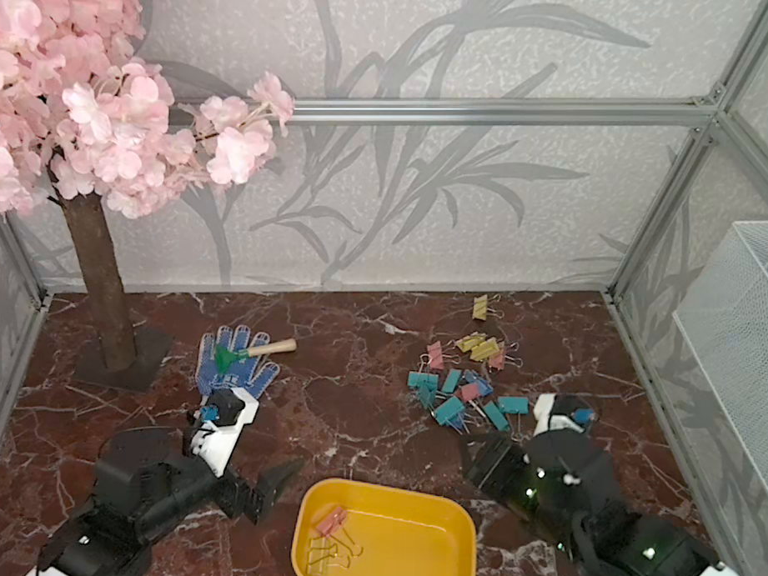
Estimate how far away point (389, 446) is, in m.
1.011
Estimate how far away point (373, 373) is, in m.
1.102
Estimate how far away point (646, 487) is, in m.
0.961
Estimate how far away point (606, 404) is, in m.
1.061
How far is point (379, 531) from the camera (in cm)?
91.1
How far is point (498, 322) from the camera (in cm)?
118.4
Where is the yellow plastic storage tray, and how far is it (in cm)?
(422, 548), 89.8 cm
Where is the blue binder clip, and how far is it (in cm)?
(470, 378), 105.7 cm
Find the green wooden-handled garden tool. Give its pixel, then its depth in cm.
(226, 357), 111.6 cm
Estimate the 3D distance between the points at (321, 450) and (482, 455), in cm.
36.2
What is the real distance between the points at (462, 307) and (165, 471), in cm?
79.2
